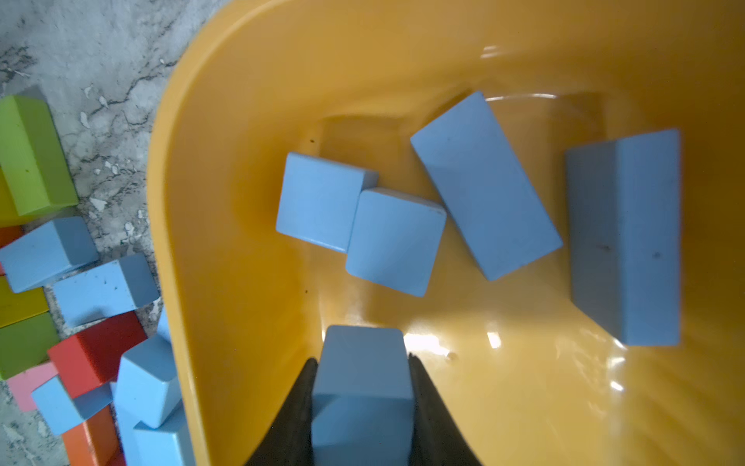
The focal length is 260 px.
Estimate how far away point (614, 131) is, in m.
0.097
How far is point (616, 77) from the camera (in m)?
0.088
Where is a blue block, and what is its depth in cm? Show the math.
Pixel: (362, 386)
Opposite edges: (311, 395), (415, 398)
Apparent size = √((415 − 311)² + (398 − 395)²) = 104 px
Actual size ≈ 2.8 cm
Distance = focal length × actual size ÷ apparent size = 260 × 2.8 ÷ 104 = 7.0 cm
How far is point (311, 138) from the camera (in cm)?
11.8
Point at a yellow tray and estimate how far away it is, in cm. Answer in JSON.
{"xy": [241, 121], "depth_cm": 8.0}
